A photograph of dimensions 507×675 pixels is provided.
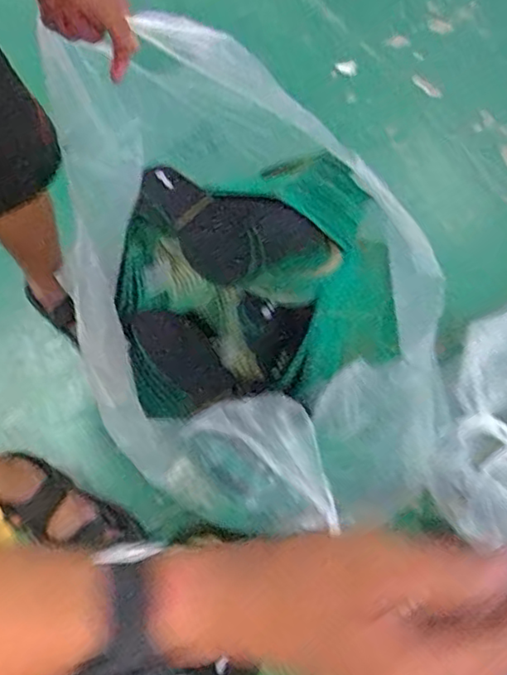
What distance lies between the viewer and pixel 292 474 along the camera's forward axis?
623mm

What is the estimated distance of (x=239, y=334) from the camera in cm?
83.5

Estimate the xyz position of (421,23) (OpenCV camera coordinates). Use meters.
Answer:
(0.379, -0.710, 1.360)

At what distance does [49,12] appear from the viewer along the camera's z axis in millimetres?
529

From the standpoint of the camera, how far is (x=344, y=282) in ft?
2.534

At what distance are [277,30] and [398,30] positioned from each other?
12.42 inches

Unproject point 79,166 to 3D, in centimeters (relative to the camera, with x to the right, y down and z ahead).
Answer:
(-18.4, -18.3, 65.7)

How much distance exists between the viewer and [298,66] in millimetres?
1471

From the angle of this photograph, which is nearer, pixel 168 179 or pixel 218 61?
pixel 218 61

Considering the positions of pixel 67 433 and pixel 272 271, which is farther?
pixel 67 433

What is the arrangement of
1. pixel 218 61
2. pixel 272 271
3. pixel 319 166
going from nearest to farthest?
pixel 218 61 → pixel 319 166 → pixel 272 271

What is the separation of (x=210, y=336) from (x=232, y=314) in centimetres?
4.3

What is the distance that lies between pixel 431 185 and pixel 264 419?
0.735 m

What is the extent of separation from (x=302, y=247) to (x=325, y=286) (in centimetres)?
5.9

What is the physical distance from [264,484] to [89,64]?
48.6 centimetres

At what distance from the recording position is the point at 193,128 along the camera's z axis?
0.824m

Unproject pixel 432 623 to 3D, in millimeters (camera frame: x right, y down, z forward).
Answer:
(71, 112, 241)

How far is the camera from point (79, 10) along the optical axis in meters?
0.518

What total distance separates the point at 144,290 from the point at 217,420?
0.886 feet

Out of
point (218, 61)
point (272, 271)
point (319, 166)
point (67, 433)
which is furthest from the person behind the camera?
point (67, 433)

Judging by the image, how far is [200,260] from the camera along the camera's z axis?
2.728 ft

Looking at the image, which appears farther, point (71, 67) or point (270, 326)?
point (270, 326)

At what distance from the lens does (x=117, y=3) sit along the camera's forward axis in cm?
50.6
